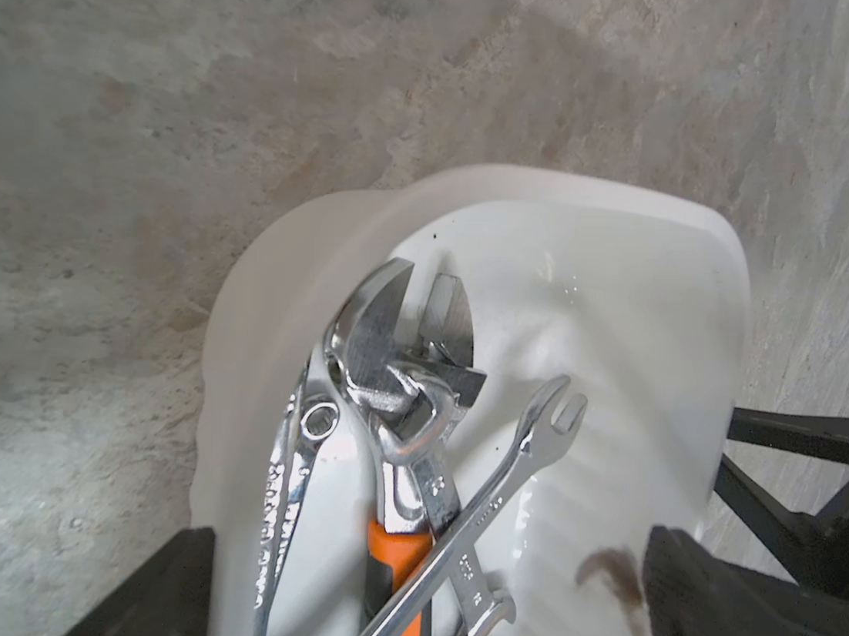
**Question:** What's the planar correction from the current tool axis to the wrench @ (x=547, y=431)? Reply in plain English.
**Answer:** The in-plane displacement from the gripper axis to the wrench @ (x=547, y=431) amounts to 1.4 in right and 1.9 in down.

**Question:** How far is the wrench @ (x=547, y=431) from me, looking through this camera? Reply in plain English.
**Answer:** The distance between the lens and the wrench @ (x=547, y=431) is 7.1 in.

